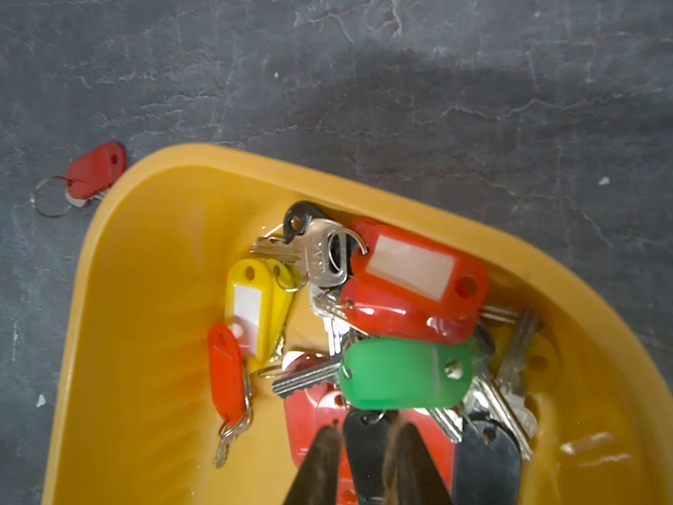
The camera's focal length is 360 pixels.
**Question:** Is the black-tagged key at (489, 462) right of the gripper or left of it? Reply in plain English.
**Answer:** That's right.

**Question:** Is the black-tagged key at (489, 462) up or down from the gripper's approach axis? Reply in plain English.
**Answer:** You'd move down.

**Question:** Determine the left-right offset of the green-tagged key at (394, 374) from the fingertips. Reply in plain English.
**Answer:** 0.008 m right or so.

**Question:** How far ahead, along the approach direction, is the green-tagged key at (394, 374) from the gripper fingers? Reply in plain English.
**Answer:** Roughly 0.028 m.

